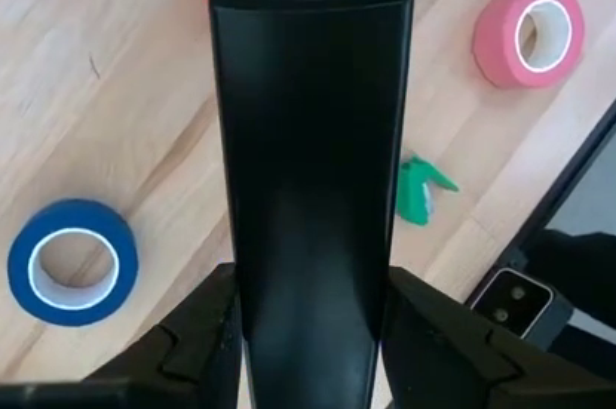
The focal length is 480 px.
is a 29 millimeters opening between the fingers too small for the blue tape roll at (66, 306)? Yes or no? Yes.
Should the pink roll at (544, 0) go down or up in the frame in order to reach the blue tape roll at (66, 306)? Down.
Which direction, right or left, would a robot push the blue tape roll at (66, 306) to get it to the pink roll at (544, 0)? Right.
